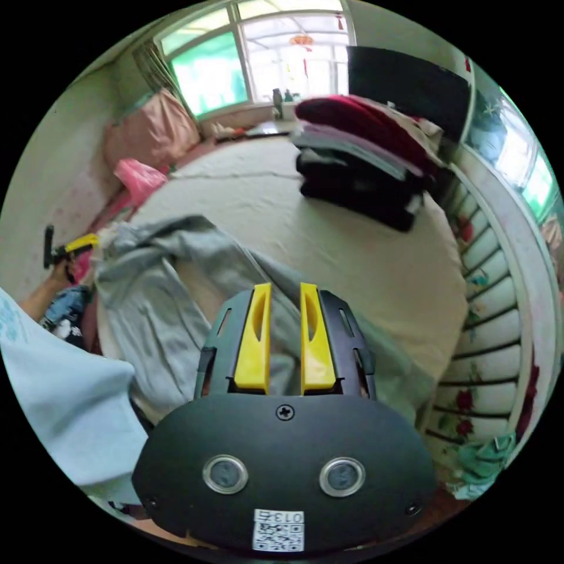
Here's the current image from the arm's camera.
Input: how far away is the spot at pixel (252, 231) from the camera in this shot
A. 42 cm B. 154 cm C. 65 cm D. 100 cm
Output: A. 42 cm
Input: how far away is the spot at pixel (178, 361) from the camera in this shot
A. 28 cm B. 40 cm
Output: A. 28 cm
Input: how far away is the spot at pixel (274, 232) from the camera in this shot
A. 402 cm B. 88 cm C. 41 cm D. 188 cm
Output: C. 41 cm
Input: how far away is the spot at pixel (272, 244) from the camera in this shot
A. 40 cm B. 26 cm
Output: A. 40 cm
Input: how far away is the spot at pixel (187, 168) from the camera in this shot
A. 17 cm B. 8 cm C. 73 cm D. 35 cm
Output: C. 73 cm
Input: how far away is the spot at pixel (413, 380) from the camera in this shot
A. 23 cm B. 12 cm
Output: A. 23 cm
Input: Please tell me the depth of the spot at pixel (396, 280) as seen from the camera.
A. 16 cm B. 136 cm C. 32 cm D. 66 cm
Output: C. 32 cm
